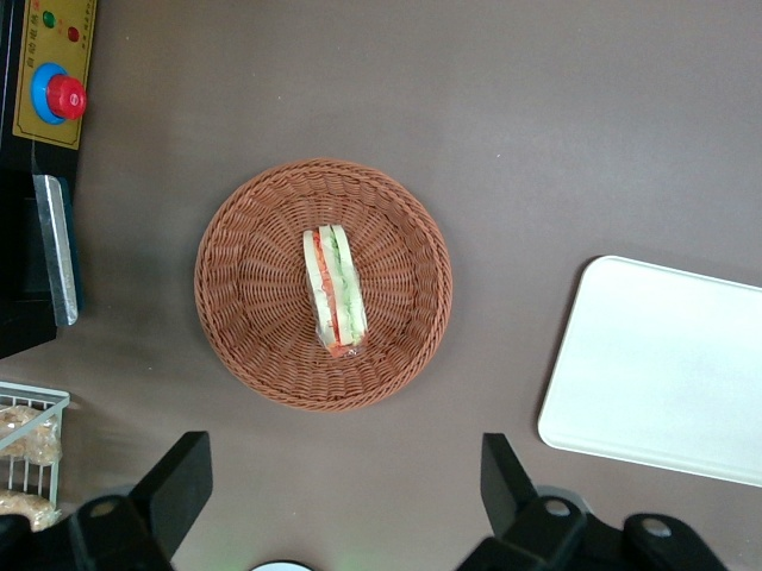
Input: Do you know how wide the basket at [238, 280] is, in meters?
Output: Approx. 0.292 meters
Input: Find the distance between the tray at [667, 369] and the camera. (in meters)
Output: Approx. 0.605 meters
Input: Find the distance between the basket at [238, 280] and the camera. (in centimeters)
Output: Approx. 56.5 centimeters
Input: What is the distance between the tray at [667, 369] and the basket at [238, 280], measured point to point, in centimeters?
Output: Approx. 56.5 centimeters
